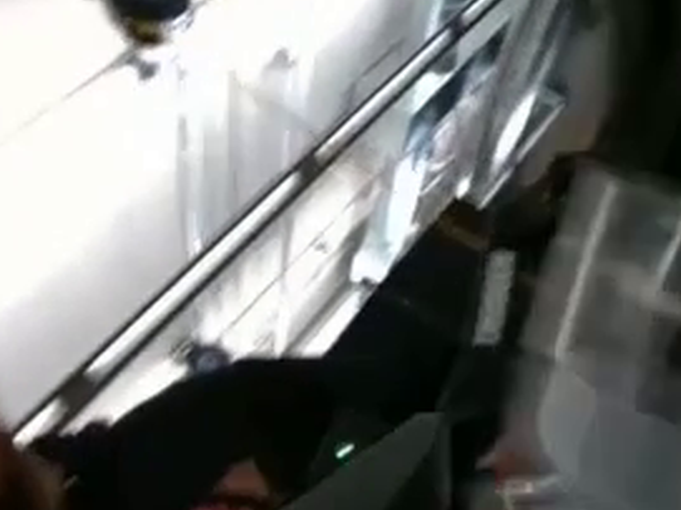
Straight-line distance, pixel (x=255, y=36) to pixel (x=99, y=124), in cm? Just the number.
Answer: 73
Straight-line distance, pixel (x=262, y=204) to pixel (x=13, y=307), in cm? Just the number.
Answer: 104
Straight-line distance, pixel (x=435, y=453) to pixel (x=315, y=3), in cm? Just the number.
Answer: 384
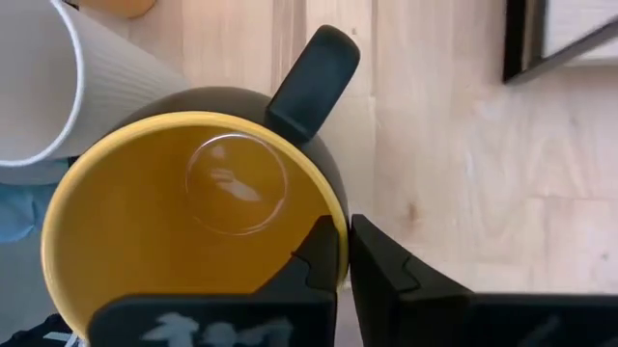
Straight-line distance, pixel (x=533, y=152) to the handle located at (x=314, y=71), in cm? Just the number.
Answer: 16
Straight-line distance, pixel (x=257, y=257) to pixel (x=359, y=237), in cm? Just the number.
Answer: 7
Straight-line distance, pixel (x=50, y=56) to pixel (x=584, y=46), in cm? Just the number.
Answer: 25
